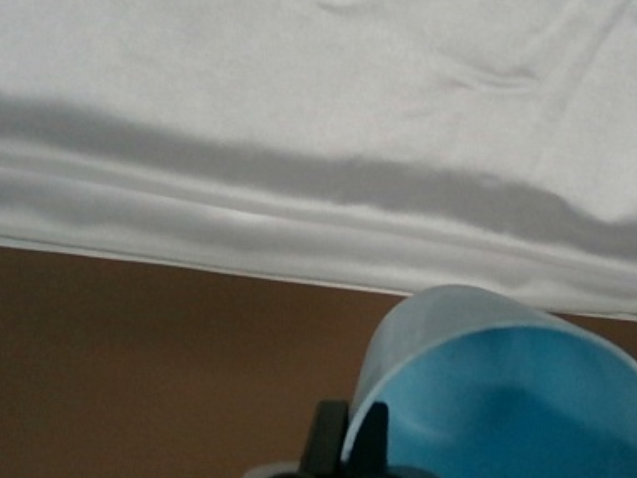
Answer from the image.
Query: How long would a straight line from the point at (307, 360) to the blue cup seen at (536, 440) be, in cm?
Result: 19.0 cm
Query: Distance, the point at (224, 409) to the point at (289, 422), in cm?
Result: 3.7 cm
Query: Let me know how far beyond the blue cup seen at (536, 440) the point at (224, 409) sits along the viewing direction. (in cm)
Result: 18.4 cm
Query: For this image, determine the depth of the point at (214, 438). (in cm)
Result: 37.5 cm
Query: Estimate the distance from the camera to the point at (289, 422). (in cm)
Result: 37.0 cm
Query: how far away is the point at (561, 261) from the camera in this shot
(in cm)
Result: 33.4 cm
Query: Checking: how far is the point at (214, 438) from the point at (264, 435), in cm?
Result: 2.8 cm
Query: Estimate how far from the lens the point at (307, 360) is. (in cm)
Result: 36.4 cm
